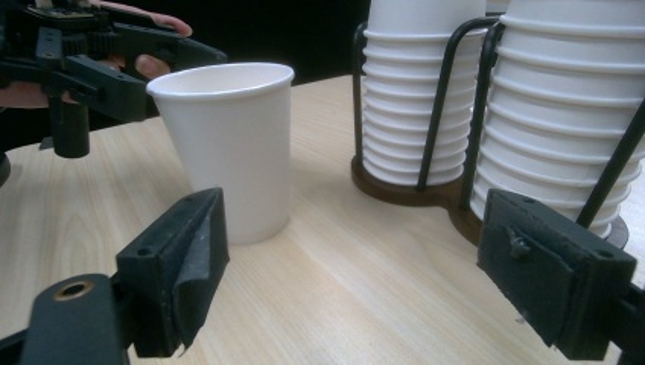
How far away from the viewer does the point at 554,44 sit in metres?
0.153

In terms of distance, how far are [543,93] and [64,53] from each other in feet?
0.850

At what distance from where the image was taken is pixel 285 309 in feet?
0.587

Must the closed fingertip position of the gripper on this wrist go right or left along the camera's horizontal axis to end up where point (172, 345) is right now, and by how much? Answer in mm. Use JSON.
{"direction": "left", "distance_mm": 39}

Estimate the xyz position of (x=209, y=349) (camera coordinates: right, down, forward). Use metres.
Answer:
(-0.055, 0.081, 0.160)

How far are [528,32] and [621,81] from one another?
1.80 inches

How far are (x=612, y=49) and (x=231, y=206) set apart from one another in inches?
8.24

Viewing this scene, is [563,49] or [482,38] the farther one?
[482,38]

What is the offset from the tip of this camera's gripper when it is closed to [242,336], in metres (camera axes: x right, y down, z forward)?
(-0.049, 0.071, 0.053)

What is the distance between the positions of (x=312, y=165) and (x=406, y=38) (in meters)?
0.155

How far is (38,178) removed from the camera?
34.2cm

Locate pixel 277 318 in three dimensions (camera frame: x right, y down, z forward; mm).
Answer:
(-23, 72, 174)

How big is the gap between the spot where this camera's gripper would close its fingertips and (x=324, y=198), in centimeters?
16.3

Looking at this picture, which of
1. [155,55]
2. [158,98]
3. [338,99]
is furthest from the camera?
[338,99]

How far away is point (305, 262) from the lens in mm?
210

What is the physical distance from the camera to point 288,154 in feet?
0.739

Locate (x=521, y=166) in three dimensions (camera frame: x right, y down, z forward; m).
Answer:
(0.111, -0.009, 0.184)

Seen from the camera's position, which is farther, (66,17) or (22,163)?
(22,163)

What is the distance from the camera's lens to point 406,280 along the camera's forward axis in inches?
7.57

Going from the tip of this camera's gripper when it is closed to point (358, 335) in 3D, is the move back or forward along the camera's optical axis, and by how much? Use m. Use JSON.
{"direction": "forward", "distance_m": 0.050}

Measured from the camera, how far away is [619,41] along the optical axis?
0.141 meters

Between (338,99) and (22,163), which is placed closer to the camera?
(22,163)

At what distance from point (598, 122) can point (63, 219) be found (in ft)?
1.206

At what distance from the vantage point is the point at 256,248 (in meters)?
0.224

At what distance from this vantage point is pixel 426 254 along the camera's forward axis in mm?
210

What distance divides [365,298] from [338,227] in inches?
2.63

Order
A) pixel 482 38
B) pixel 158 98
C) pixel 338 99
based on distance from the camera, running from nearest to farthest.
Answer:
pixel 158 98 → pixel 482 38 → pixel 338 99
